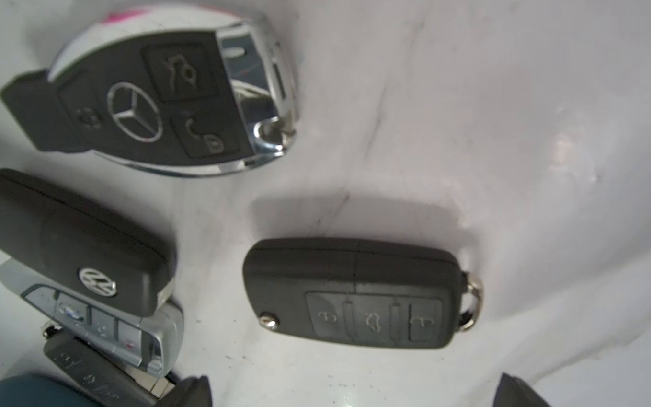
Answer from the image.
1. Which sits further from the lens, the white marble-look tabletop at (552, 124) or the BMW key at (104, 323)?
BMW key
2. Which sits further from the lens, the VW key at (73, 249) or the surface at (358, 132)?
VW key at (73, 249)
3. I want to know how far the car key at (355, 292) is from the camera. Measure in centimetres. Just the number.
8.5
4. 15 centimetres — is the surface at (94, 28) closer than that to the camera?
Yes.
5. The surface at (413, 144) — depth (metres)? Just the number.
0.078
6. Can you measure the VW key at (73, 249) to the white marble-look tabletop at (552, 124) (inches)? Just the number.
5.4
